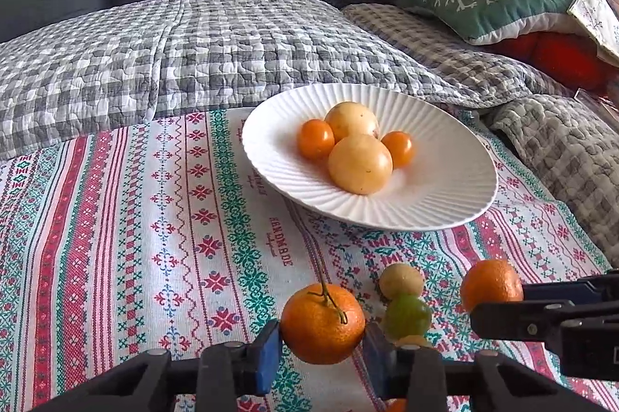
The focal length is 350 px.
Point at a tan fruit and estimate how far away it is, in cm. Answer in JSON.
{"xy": [401, 281], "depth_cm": 21.2}
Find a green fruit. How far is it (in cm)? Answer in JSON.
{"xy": [407, 316], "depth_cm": 19.6}
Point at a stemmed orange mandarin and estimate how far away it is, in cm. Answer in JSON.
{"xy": [323, 323], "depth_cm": 14.0}
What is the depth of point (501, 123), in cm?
37.5
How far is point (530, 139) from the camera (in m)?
0.361
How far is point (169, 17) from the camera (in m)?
0.450
